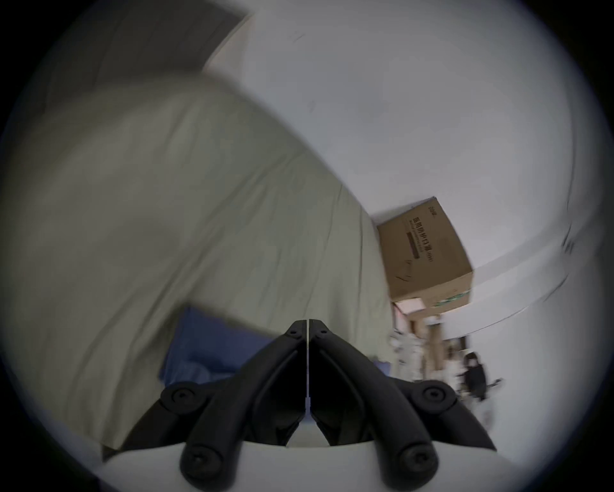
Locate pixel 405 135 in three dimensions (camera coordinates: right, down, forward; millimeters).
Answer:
(530, -603, 771)

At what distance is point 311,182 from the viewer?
67.0cm

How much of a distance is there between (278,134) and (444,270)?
1.028 m

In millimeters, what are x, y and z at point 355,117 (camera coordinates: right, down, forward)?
(240, -649, 747)

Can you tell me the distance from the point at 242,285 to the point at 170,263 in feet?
0.398

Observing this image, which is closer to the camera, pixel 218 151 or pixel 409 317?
pixel 218 151

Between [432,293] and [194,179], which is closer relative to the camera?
[194,179]

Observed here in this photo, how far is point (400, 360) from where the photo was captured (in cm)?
74.9

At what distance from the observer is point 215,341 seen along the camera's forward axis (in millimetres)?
211

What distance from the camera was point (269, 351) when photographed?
7.4 cm

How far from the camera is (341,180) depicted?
40.16 inches

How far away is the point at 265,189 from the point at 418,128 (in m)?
0.907

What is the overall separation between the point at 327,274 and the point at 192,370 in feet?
1.306

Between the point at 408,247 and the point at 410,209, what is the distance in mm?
318

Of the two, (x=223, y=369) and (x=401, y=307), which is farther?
(x=401, y=307)

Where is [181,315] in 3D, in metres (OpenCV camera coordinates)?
(-0.165, 0.089, 0.190)

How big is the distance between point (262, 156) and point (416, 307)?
44.82 inches

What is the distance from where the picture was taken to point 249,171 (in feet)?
1.357

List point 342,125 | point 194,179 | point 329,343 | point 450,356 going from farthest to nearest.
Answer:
1. point 450,356
2. point 342,125
3. point 194,179
4. point 329,343

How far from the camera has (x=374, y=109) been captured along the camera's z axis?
694 millimetres

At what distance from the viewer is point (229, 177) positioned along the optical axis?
35.3 centimetres

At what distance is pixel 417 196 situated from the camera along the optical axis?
3.466ft

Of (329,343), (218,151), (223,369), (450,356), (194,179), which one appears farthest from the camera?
(450,356)
